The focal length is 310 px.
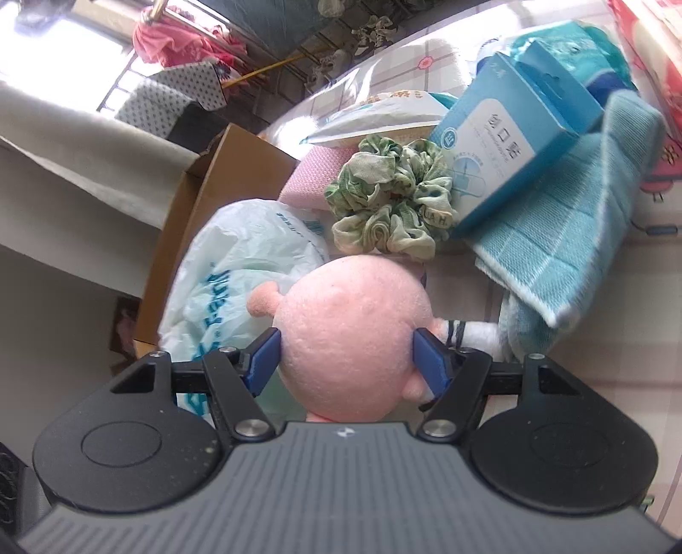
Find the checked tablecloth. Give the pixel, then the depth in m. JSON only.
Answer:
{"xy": [614, 341], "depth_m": 0.133}

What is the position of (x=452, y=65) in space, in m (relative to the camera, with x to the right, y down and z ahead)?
(0.120, -0.218, 0.293)

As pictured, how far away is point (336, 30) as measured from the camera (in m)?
1.41

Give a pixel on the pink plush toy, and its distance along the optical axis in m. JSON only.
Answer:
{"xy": [354, 333], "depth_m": 0.126}

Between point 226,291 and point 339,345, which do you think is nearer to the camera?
point 339,345

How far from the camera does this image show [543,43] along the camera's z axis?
156 mm

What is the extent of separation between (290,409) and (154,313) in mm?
522

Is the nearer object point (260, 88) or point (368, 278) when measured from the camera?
point (368, 278)

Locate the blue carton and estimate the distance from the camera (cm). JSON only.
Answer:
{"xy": [516, 137], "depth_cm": 15.4}

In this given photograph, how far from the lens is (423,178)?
7.88 inches

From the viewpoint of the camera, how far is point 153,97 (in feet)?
3.41

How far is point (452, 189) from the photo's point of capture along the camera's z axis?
20.5cm

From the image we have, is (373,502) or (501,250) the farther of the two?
(501,250)

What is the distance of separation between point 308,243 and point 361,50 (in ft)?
4.54

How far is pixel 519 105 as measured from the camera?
147 mm

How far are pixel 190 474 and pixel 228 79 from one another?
7.295 feet

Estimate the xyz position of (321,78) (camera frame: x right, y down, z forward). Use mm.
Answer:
(-125, -928, 1428)

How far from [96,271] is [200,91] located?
0.94 metres

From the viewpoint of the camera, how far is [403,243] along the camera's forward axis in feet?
0.60

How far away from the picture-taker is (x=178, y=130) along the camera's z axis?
1.15m
